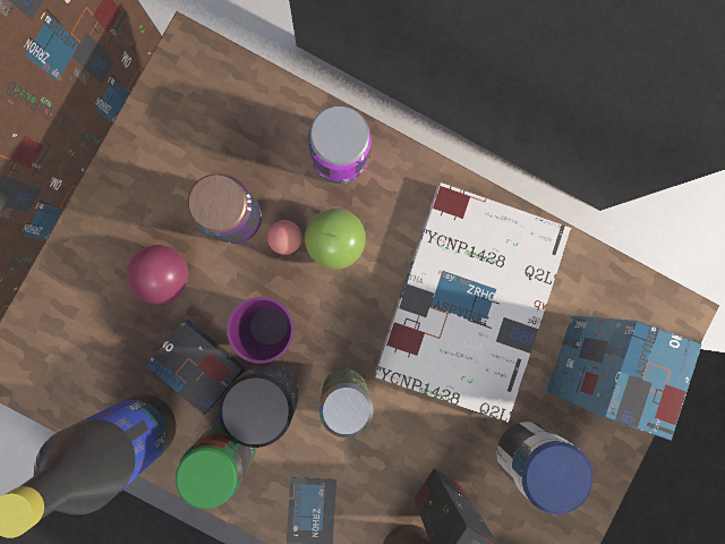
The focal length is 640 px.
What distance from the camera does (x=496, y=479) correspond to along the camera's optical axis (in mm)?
755

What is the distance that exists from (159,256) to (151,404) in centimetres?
16.4

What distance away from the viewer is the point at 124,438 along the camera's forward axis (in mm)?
583

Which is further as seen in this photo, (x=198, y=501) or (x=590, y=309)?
(x=590, y=309)

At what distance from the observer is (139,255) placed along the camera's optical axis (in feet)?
2.271

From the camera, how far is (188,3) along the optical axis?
1.403 meters

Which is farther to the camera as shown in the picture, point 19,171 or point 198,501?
point 19,171

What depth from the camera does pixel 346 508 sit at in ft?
2.449

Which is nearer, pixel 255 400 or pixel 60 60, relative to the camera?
pixel 255 400

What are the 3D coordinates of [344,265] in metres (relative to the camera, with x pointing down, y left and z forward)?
(-0.007, 0.020, 0.716)

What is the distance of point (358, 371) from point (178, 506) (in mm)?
813

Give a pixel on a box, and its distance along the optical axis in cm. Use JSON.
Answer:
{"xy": [625, 372], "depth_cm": 59.8}

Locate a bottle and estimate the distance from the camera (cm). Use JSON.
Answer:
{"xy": [90, 462], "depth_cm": 52.7}

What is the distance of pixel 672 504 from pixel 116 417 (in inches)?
32.66

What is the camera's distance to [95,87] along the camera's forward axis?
33.56 inches

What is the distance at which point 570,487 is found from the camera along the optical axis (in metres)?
0.648

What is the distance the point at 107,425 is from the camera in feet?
1.903

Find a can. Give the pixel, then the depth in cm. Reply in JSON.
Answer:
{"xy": [258, 405], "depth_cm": 63.9}

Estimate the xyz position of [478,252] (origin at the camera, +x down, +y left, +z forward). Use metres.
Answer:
(-0.023, -0.135, 0.739)

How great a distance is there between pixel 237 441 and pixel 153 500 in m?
0.847
